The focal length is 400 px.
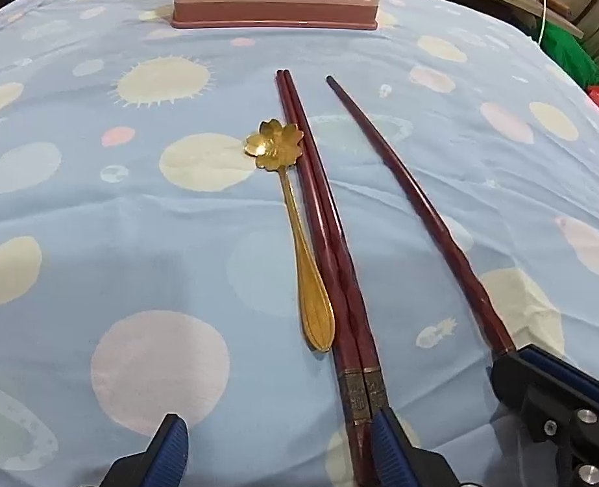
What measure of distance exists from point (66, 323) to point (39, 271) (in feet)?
0.10

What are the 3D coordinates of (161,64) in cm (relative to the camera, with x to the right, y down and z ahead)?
(-9.4, -13.1, 25.3)

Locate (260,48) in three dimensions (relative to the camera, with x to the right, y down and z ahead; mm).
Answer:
(-27, -150, 278)

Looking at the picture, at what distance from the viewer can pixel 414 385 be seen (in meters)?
0.13

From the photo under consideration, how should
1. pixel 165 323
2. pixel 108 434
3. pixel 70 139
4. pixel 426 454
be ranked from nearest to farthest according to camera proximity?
1. pixel 426 454
2. pixel 108 434
3. pixel 165 323
4. pixel 70 139

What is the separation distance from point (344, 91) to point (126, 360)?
0.20 m

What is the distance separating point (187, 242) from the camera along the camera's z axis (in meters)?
0.16

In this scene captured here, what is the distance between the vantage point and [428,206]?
18.8cm

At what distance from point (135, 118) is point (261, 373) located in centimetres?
16.4

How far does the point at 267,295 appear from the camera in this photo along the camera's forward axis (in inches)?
5.89

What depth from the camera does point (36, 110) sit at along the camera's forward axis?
21.5cm

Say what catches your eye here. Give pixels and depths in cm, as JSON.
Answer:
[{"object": "gold flower-bowl spoon", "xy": [298, 236], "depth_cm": 17.0}]

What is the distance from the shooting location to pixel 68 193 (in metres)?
0.17

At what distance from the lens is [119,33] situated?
11.49 inches

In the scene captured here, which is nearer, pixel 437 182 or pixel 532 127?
pixel 437 182

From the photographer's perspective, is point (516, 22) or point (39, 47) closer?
point (39, 47)

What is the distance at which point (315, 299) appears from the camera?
0.487ft

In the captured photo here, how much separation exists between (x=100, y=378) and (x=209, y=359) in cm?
4.0
